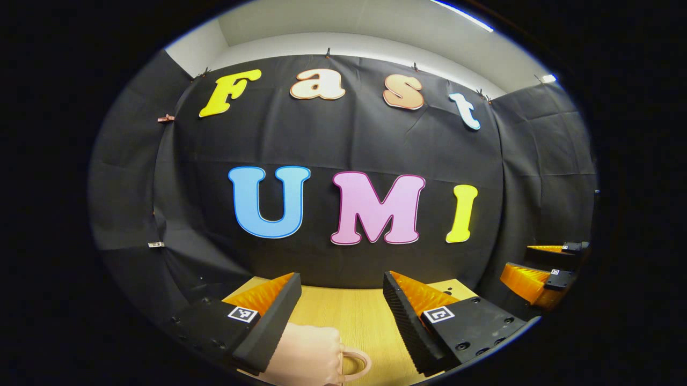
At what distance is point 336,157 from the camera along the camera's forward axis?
617 millimetres

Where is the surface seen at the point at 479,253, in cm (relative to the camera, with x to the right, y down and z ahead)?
(72.2, 35.2, 69.5)

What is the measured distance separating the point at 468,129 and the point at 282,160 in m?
0.86

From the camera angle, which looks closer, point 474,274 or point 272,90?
point 272,90

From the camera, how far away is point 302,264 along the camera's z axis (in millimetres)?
682

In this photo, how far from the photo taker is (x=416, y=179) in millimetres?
628

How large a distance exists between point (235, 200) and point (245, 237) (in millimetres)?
186

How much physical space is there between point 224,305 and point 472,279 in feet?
3.73

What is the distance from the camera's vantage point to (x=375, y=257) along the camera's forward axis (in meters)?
0.67

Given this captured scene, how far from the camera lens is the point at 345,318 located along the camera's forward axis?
0.51 metres

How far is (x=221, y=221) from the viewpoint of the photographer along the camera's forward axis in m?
0.62

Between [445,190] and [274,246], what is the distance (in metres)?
0.75

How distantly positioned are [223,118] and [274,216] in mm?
573

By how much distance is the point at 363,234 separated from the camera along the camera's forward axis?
2.125ft

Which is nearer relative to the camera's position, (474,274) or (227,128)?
(227,128)

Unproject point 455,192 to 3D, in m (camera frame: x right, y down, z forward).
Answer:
(0.466, -0.022, 0.641)

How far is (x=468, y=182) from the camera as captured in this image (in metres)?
0.64

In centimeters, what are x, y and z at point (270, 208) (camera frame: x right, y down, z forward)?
(-28.7, 4.8, 61.3)

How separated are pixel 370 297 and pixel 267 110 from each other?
3.399 feet

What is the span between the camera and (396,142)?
623mm
